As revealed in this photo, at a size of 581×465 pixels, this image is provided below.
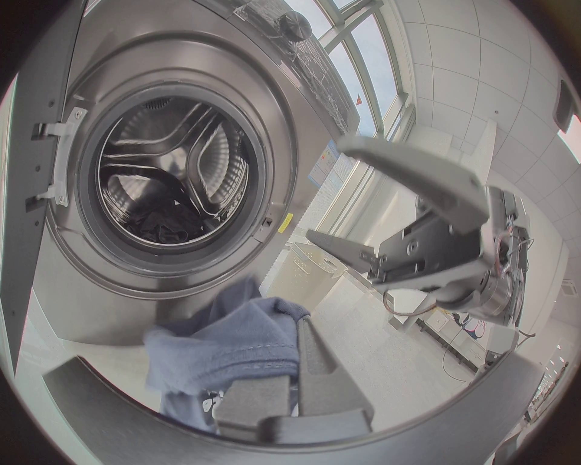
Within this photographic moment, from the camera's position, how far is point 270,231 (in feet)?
1.237

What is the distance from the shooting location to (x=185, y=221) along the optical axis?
15.39 inches

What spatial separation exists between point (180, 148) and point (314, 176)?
1.272ft

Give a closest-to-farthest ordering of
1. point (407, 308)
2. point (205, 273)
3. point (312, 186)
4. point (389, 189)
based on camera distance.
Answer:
point (205, 273) < point (312, 186) < point (407, 308) < point (389, 189)

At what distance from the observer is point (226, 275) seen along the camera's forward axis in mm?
355

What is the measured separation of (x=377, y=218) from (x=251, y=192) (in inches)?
94.08

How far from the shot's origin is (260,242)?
0.375m

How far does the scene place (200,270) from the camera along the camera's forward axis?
301 mm

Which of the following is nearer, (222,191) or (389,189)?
(222,191)

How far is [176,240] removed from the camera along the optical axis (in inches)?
12.53

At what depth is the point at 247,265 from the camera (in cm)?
38.5

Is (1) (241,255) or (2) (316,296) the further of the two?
(2) (316,296)

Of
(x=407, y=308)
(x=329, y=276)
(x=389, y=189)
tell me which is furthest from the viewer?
(x=389, y=189)

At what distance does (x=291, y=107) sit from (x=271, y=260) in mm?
366

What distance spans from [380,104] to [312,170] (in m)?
2.227

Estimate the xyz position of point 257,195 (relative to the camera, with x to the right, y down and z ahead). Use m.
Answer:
(-0.064, -0.072, 0.301)

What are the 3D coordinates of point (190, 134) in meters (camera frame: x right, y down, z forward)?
(-0.288, -0.282, 0.360)

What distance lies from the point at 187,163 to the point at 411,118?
9.809ft

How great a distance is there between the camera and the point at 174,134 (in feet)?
1.088

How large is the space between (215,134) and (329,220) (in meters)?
1.843

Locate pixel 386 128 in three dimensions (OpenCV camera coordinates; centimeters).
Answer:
(136.7, -148.2, 176.3)

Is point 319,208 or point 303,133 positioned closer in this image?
point 303,133

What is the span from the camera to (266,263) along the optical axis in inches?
16.96
